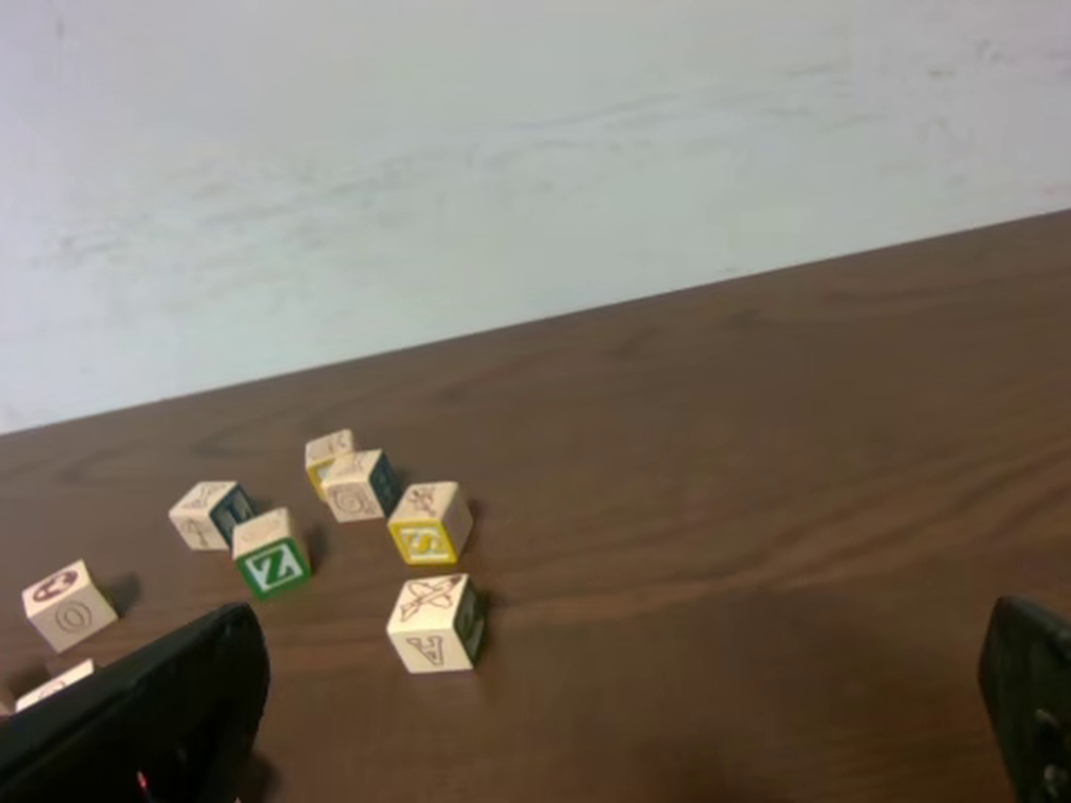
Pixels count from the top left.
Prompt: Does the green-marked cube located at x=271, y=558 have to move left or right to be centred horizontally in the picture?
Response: right

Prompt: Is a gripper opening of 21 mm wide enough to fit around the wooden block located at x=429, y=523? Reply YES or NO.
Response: NO

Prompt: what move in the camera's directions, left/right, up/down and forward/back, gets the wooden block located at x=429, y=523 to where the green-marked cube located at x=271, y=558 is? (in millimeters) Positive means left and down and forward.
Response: (+83, +19, +4)

